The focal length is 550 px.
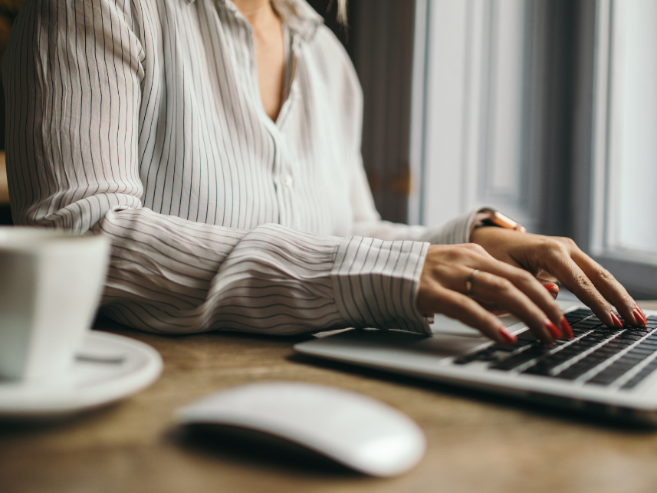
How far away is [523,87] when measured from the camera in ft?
5.28

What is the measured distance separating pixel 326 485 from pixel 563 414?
16 centimetres

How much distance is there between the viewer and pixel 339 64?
1.17 metres

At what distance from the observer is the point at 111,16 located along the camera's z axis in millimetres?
608

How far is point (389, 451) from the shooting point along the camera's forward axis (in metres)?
0.24

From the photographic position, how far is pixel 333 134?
1069mm

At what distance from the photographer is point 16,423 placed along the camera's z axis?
0.91ft

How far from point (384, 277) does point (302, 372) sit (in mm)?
111

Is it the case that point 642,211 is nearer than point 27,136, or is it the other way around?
point 27,136

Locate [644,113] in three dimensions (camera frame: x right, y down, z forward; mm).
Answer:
(780, -327, 1359)

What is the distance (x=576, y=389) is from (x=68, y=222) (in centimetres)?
46

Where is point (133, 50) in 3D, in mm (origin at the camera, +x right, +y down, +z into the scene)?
(-224, -225, 633)

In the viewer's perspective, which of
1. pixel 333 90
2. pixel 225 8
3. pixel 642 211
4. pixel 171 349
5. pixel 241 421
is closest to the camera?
pixel 241 421

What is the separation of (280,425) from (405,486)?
6cm

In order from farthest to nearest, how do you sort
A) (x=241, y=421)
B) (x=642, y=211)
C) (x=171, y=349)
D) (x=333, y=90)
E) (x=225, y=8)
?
(x=642, y=211), (x=333, y=90), (x=225, y=8), (x=171, y=349), (x=241, y=421)

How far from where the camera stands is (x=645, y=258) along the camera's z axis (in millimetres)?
1283

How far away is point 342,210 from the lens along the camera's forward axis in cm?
98

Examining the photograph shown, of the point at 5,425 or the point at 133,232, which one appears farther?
the point at 133,232

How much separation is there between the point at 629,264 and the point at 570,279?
877 millimetres

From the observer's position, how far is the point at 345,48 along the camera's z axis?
183 cm

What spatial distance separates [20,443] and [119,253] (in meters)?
0.27

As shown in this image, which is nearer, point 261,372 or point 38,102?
point 261,372

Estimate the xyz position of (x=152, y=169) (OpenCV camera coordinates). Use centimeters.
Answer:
(-23, -10, 71)
